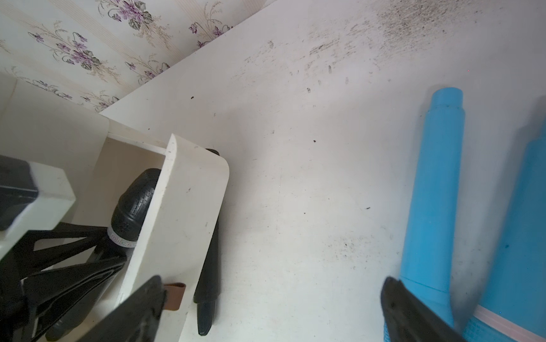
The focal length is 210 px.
Measured from the camera, pixel (164,275) is 0.206 meters away.
Measured from the camera, pixel (437,7) is 0.259 meters away.
Measured from the camera, pixel (191,250) is 0.224 meters away.
Measured from the camera, pixel (45,219) is 0.136 meters away.
Measured from the camera, pixel (361,115) is 0.268 meters away.
Measured from the camera, pixel (402,202) is 0.225 meters away.
